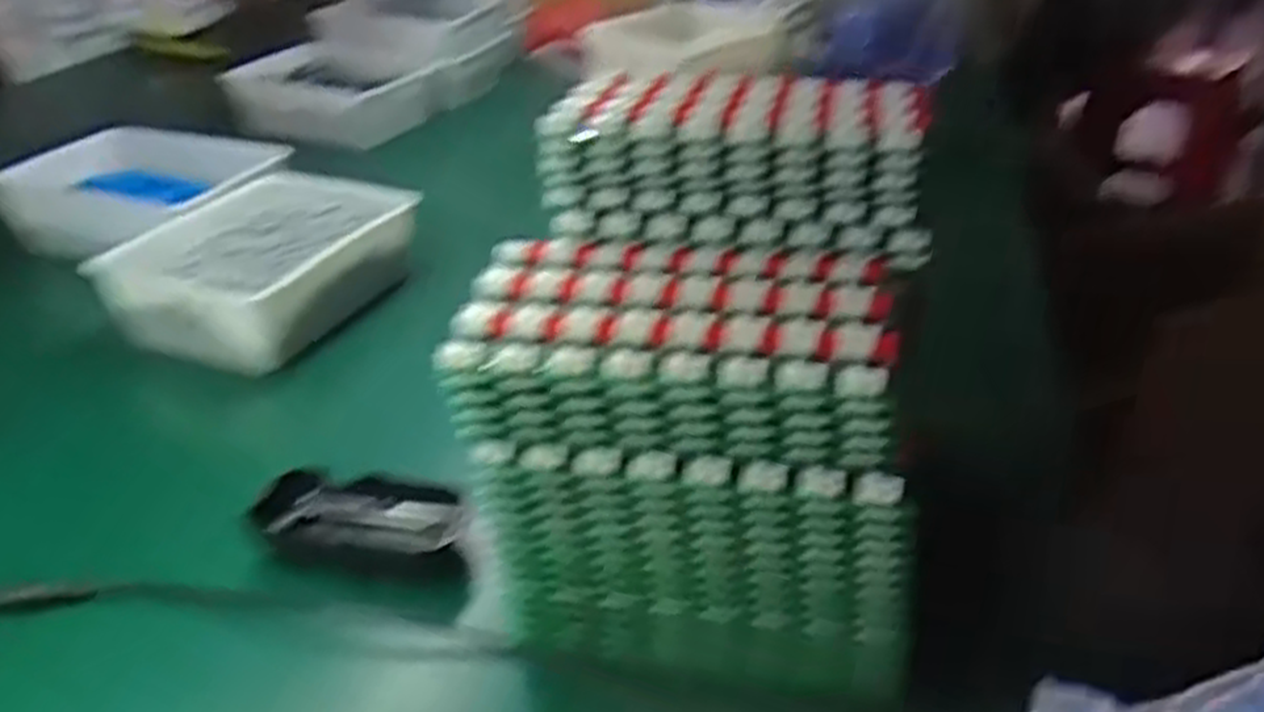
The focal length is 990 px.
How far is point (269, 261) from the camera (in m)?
0.70
